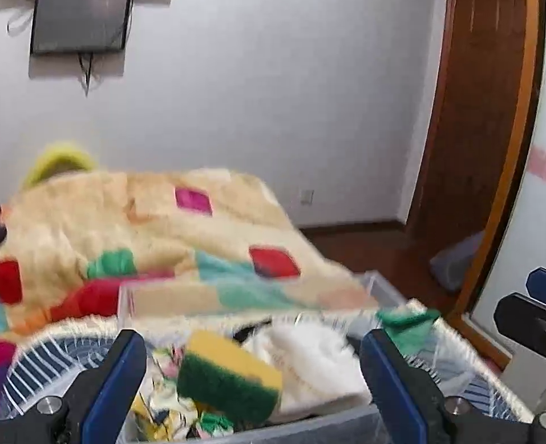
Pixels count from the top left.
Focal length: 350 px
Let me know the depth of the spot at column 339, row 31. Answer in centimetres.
165.9

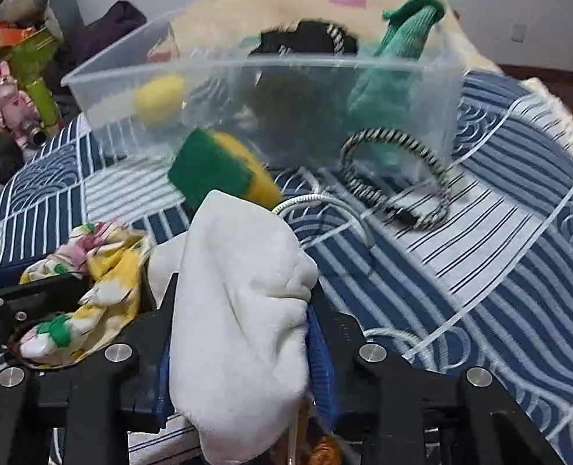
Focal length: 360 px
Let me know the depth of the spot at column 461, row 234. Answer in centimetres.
16.4

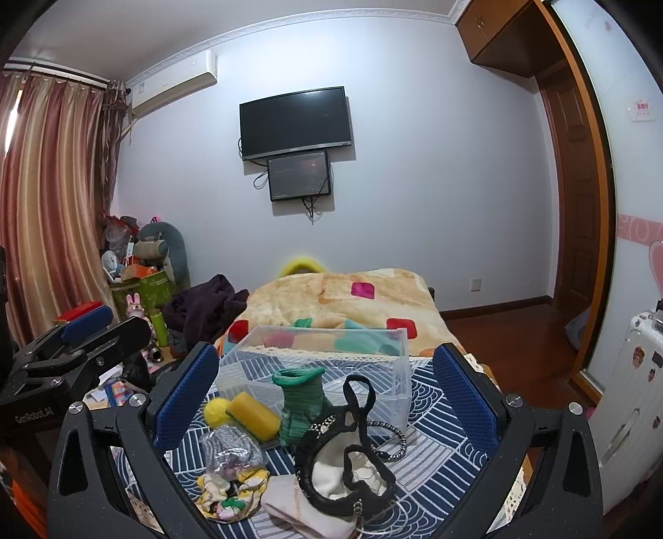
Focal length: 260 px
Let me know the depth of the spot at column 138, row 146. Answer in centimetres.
155.5

